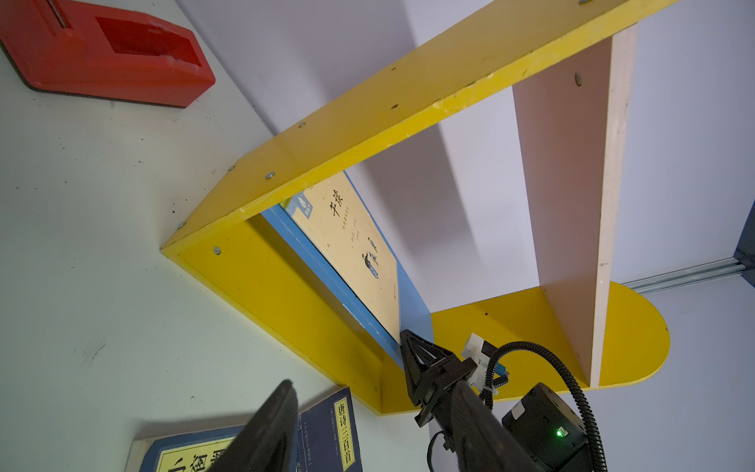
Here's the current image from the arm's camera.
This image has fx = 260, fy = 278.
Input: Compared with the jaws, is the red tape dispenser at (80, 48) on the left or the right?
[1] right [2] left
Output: 2
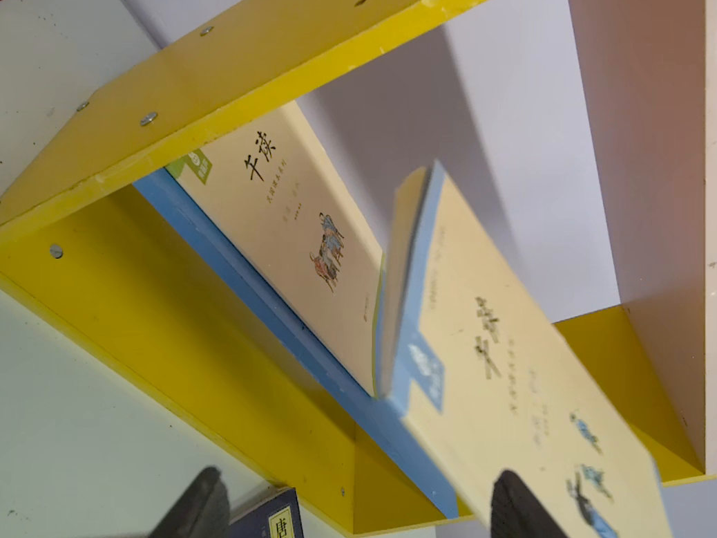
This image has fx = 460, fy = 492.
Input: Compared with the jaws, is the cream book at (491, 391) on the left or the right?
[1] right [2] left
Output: 1
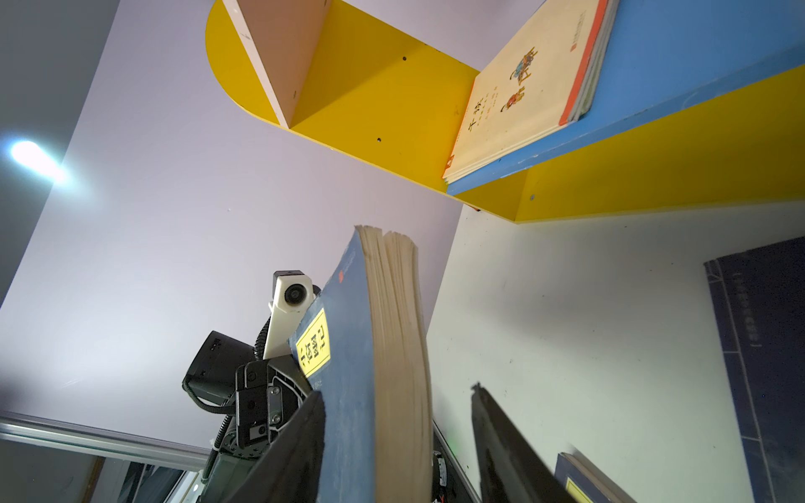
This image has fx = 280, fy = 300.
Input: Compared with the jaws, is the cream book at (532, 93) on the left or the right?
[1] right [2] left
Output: 1
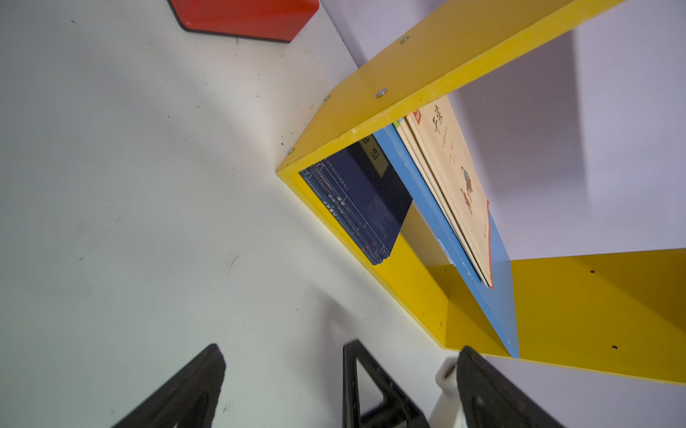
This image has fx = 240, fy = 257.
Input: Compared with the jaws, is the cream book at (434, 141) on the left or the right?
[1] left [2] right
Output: 2
